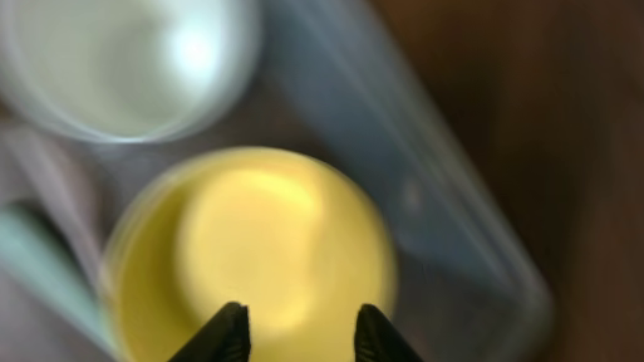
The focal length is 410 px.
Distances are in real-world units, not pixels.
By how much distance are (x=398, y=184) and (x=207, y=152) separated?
11.9 centimetres

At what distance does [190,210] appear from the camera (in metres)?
0.202

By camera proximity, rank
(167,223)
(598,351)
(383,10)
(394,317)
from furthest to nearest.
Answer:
(598,351) → (394,317) → (383,10) → (167,223)

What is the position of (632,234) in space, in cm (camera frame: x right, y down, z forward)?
(24.0, 4.1, 32.7)

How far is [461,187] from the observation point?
27.5 cm

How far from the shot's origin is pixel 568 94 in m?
0.295

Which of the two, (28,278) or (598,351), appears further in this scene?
(598,351)

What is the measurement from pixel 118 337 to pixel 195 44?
0.148 meters

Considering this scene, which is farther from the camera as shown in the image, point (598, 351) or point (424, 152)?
point (598, 351)

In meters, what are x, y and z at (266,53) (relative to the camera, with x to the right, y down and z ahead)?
(-0.031, -0.071, 0.227)

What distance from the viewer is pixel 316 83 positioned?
0.238 metres

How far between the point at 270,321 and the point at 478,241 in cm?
15.5

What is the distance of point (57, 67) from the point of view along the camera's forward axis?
19.5 centimetres

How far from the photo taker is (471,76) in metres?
0.269

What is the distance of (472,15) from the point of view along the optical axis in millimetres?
265

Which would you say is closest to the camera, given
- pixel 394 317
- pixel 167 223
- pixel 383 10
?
pixel 167 223

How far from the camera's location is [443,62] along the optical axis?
0.262 meters

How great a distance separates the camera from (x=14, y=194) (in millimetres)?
194

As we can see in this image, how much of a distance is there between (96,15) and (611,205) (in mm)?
367

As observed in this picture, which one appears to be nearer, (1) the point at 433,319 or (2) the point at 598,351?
(1) the point at 433,319

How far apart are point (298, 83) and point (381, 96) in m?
0.052

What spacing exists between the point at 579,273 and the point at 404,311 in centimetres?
14.6

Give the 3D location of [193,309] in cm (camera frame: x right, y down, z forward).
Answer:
(-6.5, 6.5, 20.2)
